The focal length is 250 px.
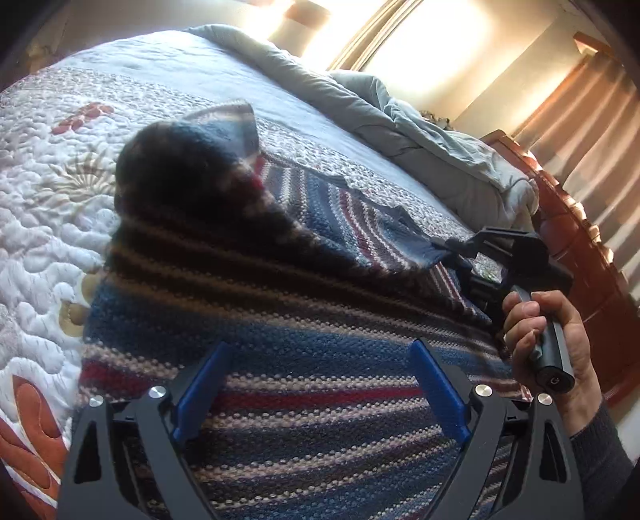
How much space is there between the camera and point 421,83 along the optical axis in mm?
1382

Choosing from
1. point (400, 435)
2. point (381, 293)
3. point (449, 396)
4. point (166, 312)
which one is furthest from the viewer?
point (381, 293)

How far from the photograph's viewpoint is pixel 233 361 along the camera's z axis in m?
0.12

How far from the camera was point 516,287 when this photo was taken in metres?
0.21

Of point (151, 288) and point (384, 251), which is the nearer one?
point (151, 288)

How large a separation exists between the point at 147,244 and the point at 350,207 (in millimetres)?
215

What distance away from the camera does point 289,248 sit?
0.540 ft

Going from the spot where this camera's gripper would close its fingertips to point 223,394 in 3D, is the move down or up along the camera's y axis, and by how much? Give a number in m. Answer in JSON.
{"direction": "down", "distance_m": 0.024}

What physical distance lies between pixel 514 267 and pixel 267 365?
26.8cm

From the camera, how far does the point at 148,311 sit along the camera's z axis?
10.1 centimetres

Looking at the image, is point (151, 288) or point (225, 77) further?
point (225, 77)

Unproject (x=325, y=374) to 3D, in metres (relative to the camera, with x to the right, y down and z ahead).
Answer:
(0.004, 0.062, 0.140)

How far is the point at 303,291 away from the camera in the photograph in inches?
6.67

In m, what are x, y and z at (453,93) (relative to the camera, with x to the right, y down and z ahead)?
(1.144, -1.525, 1.437)

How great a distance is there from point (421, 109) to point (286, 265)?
2.13 meters

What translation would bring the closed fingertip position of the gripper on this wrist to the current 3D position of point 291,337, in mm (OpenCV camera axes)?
(-16, 4, 12)

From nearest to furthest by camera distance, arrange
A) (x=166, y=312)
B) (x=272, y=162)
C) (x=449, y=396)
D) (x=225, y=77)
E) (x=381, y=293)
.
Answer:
(x=449, y=396)
(x=166, y=312)
(x=381, y=293)
(x=272, y=162)
(x=225, y=77)

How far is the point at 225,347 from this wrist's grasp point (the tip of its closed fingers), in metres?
0.05

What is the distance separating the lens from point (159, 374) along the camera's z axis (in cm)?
8.8

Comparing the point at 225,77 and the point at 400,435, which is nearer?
the point at 400,435

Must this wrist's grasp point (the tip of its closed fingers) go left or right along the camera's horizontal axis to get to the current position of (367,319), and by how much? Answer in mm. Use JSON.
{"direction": "right", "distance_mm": 38}

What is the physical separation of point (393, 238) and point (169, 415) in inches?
10.98

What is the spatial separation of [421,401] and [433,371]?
9.4cm

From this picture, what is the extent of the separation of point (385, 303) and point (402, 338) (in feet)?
0.12

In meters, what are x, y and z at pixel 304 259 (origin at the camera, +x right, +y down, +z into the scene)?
(-0.011, -0.009, 0.175)

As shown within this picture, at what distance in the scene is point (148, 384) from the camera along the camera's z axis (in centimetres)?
8.2

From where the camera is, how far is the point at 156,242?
0.12 m
